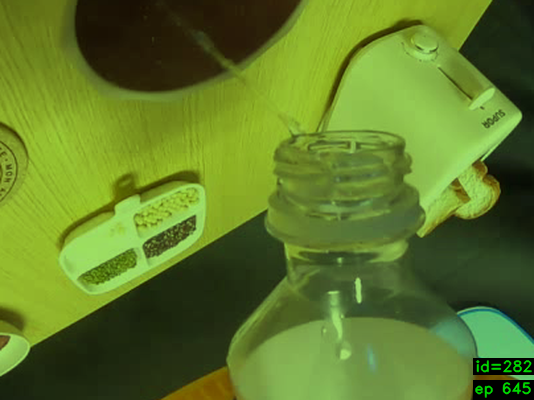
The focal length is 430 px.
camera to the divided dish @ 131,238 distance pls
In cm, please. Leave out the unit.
39.7
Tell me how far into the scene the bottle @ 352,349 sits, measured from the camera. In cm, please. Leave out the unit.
8.9
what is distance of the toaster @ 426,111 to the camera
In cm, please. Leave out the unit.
35.4
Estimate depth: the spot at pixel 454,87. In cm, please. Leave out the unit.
35.4
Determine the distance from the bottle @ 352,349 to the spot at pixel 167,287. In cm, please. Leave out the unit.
57.9
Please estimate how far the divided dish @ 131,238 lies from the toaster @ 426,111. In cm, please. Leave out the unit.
30.1
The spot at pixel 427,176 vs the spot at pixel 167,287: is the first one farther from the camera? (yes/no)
No
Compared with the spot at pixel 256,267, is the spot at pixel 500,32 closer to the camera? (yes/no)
No
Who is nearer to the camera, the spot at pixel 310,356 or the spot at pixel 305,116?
spot at pixel 310,356
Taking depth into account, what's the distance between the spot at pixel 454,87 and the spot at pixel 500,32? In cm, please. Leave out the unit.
67.6
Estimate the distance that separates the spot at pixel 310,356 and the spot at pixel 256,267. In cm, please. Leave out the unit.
56.7
